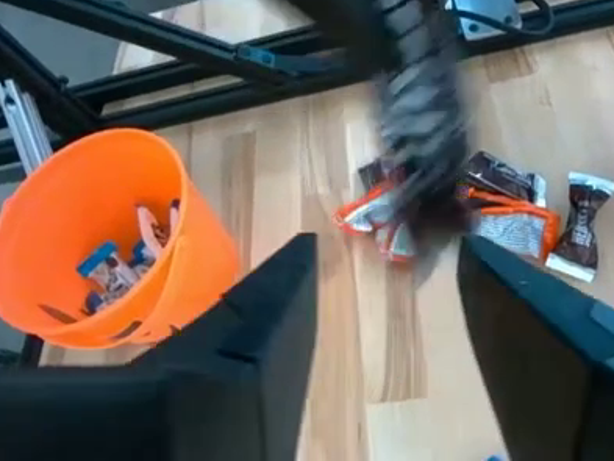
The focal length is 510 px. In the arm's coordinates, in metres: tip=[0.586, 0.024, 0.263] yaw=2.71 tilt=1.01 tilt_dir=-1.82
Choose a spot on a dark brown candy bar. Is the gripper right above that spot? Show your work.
Dark brown candy bar: at (572, 258)
Where the gripper would land: (487, 443)
Offset right in the image ~ 0.072 m
Offset up in the image ~ 0.106 m
Image right, in the arm's axes = (cos(yaw), sin(yaw)) = (cos(2.71), sin(2.71)) = (-0.908, 0.418)
Image up, in the arm's axes = (-sin(yaw), cos(yaw)) = (-0.418, -0.908)
Move = offset right * image right + offset up * image up = 0.072 * (-0.908, 0.418) + 0.106 * (-0.418, -0.908) = (-0.110, -0.066) m
Target = tip + move = (0.586, 0.024) + (-0.110, -0.066) = (0.476, -0.042) m
Distance to move = sqrt((-0.110)**2 + (-0.066)**2) = 0.128 m
Lined up (within 0.02 m)? 0.128 >= 0.02, so no
